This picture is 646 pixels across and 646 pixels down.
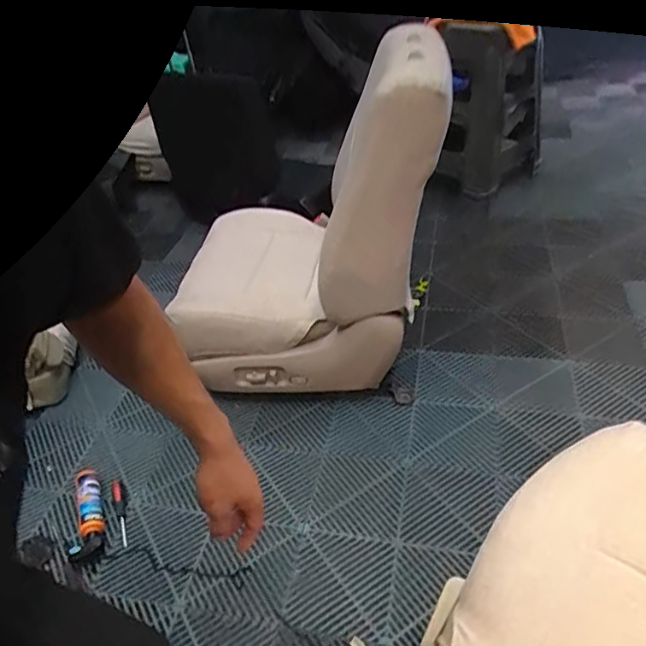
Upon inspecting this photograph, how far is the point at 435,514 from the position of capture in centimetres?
115.3

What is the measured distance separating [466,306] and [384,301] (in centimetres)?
53.3

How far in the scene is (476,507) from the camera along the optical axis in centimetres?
115.0

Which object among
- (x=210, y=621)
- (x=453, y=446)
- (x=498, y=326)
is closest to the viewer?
(x=210, y=621)

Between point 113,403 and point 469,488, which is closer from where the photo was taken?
point 469,488

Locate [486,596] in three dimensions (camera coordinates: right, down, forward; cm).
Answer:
(22.4, 37.5, 75.4)

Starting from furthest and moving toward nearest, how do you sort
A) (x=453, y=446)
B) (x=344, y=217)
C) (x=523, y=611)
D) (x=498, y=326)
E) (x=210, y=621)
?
(x=498, y=326) → (x=453, y=446) → (x=344, y=217) → (x=210, y=621) → (x=523, y=611)

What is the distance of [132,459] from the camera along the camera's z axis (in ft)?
4.343

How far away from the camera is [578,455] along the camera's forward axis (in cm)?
79.4

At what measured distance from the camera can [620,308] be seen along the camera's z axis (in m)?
1.718

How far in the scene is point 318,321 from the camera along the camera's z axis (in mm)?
1284

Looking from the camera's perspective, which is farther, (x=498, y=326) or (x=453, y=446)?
(x=498, y=326)

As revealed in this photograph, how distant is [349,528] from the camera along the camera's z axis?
3.787 ft

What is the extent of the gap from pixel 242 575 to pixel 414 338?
0.811 m

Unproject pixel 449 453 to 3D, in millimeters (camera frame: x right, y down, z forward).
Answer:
(291, 299, 1266)

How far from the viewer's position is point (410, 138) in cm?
102.8

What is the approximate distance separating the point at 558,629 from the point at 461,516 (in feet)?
1.418

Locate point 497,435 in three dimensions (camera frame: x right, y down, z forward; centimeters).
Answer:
(41.6, 26.7, 131.2)

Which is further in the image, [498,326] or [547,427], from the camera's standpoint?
[498,326]

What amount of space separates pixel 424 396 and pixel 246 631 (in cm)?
71.4

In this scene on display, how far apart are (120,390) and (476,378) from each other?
0.938 m

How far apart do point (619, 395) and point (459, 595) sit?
0.822 meters

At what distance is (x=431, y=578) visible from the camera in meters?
1.050
